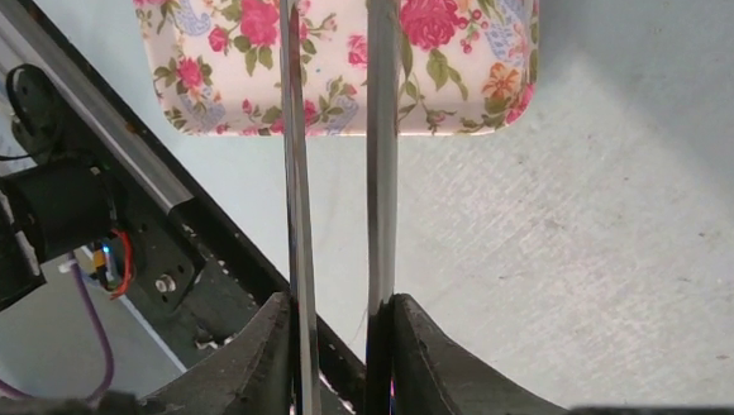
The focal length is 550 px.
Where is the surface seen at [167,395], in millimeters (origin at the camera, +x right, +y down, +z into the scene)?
(-29, 28, 78)

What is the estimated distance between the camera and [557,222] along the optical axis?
23.4 cm

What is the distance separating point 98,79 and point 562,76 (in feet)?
0.998

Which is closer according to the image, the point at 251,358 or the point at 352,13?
the point at 251,358

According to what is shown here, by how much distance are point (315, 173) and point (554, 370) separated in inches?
6.08

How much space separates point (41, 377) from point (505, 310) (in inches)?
22.59

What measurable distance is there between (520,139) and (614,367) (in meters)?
0.111

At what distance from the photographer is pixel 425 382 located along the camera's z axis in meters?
0.084

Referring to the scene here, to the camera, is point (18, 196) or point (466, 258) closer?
point (466, 258)

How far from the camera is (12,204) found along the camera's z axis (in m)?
0.328

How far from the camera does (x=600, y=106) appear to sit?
0.691ft

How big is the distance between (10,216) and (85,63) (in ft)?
0.385

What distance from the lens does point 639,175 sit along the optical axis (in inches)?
8.34

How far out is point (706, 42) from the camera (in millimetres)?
187

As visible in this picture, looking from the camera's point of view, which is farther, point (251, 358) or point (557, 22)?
point (557, 22)

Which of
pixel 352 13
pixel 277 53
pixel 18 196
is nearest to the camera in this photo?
pixel 352 13

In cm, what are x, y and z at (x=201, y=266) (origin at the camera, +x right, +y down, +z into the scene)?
(-11.3, 4.0, 36.6)

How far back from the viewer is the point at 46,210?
335mm

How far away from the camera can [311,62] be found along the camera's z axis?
0.265m

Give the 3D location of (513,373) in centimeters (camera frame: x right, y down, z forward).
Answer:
(7.3, 8.4, 27.2)

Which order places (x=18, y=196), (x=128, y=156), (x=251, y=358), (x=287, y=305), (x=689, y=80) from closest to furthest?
(x=251, y=358) → (x=287, y=305) → (x=689, y=80) → (x=18, y=196) → (x=128, y=156)

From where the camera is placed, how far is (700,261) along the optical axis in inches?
8.30

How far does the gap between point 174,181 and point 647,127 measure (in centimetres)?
28.6
